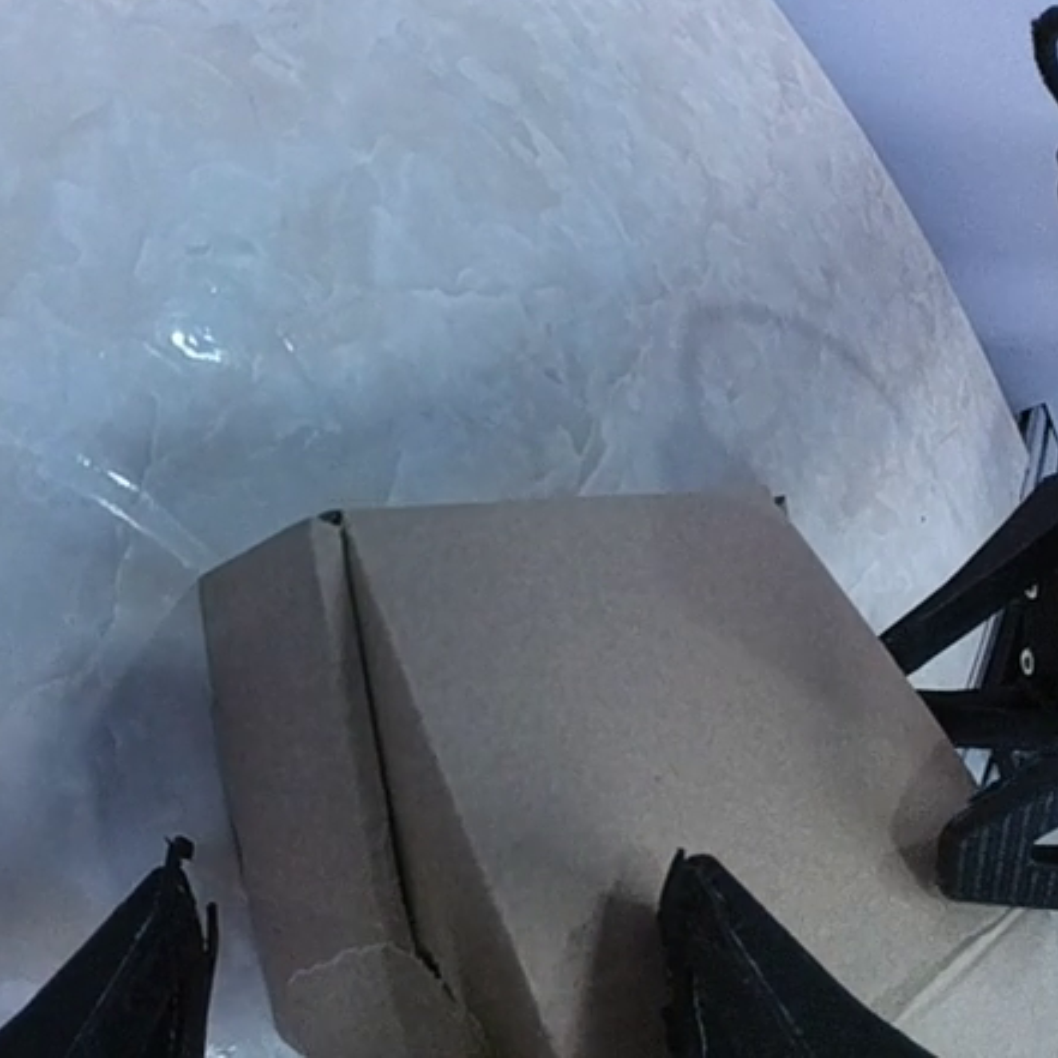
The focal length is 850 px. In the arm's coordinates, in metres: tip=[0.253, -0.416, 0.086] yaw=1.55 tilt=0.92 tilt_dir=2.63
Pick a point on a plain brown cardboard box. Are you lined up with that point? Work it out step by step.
Plain brown cardboard box: pixel (493, 708)
Going straight down, the gripper lands at: (425, 901)
Gap right in the image ≈ 0.013 m
Gap up in the image ≈ 0.024 m
Image right, in the arm's axes = (cos(yaw), sin(yaw)) = (cos(1.55), sin(1.55)) = (0.021, 1.000)
Image up, in the arm's axes = (-sin(yaw), cos(yaw)) = (-1.000, 0.021)
Move = gap right × image right + gap up × image up = 0.013 × (0.021, 1.000) + 0.024 × (-1.000, 0.021) = (-0.024, 0.014) m
Goal = tip + move = (0.253, -0.416) + (-0.024, 0.014) = (0.229, -0.402) m
Length of the move = √((-0.024)² + 0.014²) = 0.028 m
Lined up (within 0.02 m)? 0.028 ≥ 0.02, so no
